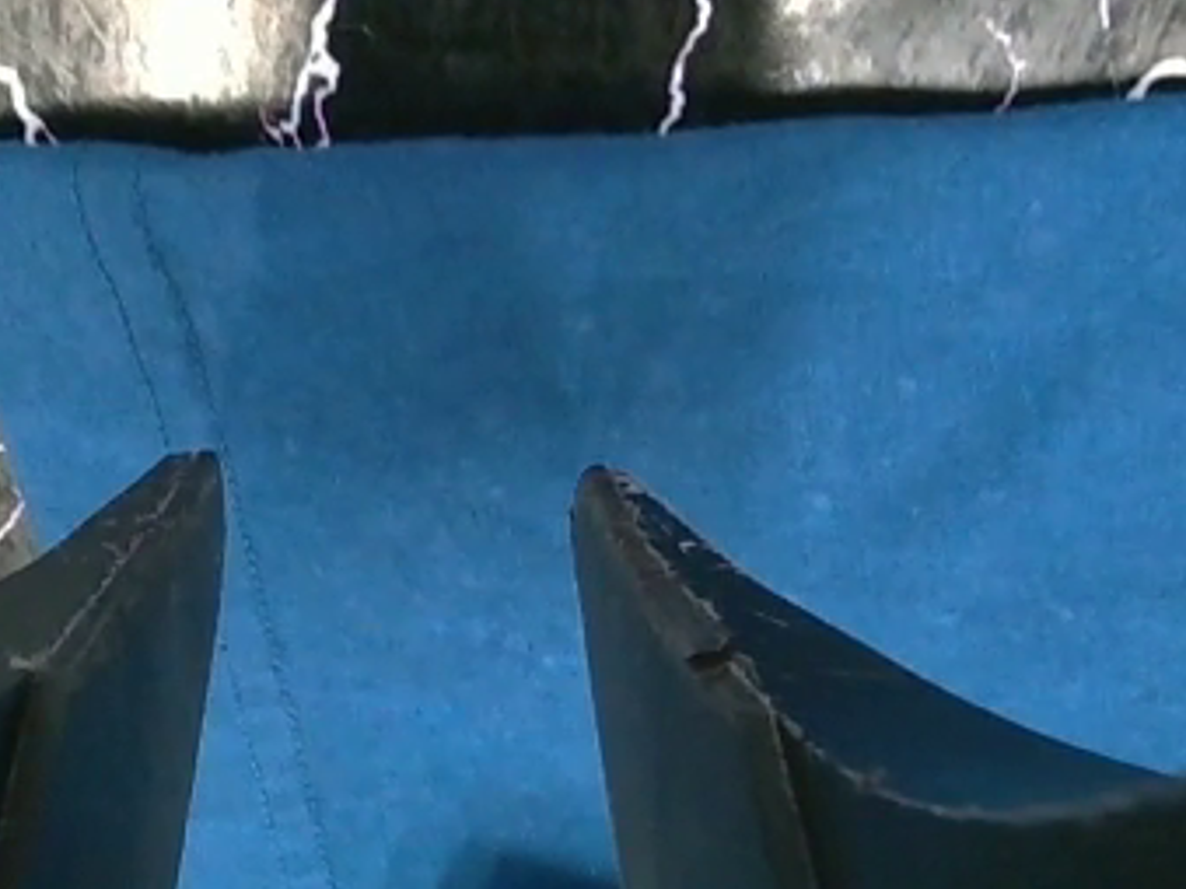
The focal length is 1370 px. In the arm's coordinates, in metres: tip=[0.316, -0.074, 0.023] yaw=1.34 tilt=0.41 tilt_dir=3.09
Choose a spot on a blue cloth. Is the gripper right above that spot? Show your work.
Blue cloth: pixel (1121, 411)
Spot straight below the gripper: (406, 445)
Gap right in the image ≈ 0.079 m
Gap up in the image ≈ 0.009 m
Image right, in the arm's axes = (cos(yaw), sin(yaw)) = (cos(1.34), sin(1.34)) = (0.229, 0.973)
Image up, in the arm's axes = (-sin(yaw), cos(yaw)) = (-0.973, 0.229)
Move = gap right × image right + gap up × image up = 0.079 × (0.229, 0.973) + 0.009 × (-0.973, 0.229) = (0.009, 0.079) m
Target = tip + move = (0.316, -0.074) + (0.009, 0.079) = (0.325, 0.005) m
Length of the move = √(0.009² + 0.079²) = 0.080 m
Lined up (within 0.02 m)? 0.080 ≥ 0.02, so no
